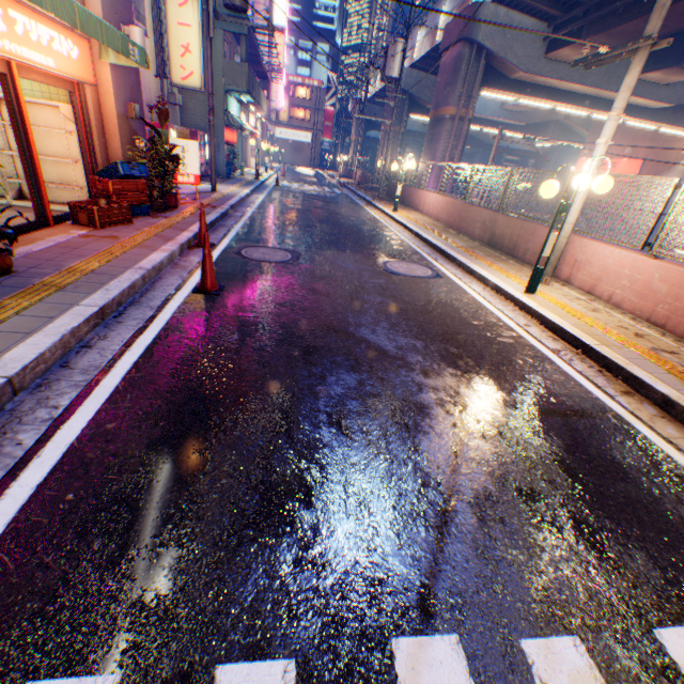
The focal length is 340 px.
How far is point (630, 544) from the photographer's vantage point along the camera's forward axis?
2291 mm

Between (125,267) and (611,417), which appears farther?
(125,267)

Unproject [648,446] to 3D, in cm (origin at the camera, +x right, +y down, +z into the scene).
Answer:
(293, 100, 327)

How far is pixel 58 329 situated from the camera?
3.25 meters

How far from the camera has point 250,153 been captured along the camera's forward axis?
30.5 meters

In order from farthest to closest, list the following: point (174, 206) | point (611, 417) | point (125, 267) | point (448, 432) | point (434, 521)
1. point (174, 206)
2. point (125, 267)
3. point (611, 417)
4. point (448, 432)
5. point (434, 521)

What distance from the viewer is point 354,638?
163 centimetres

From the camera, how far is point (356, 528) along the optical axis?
6.97ft

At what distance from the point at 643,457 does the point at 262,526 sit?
3388 mm

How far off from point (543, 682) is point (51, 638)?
221cm

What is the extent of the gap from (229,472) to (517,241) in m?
9.81

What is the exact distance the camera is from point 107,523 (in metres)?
1.95

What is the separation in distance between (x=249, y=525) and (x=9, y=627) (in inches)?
42.0

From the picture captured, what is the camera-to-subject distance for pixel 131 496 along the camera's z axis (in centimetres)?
211

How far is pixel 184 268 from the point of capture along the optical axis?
229 inches

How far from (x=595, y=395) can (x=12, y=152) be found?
11.1 metres

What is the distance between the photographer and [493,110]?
30.5 meters

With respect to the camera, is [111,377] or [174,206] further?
[174,206]

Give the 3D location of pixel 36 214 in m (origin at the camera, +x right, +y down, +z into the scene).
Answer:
(-5.44, -2.28, 6.10)

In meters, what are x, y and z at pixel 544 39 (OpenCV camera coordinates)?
(9.99, -14.95, 16.88)

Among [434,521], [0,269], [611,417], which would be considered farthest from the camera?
[0,269]

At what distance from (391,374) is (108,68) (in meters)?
8.69

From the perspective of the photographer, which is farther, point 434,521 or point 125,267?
point 125,267
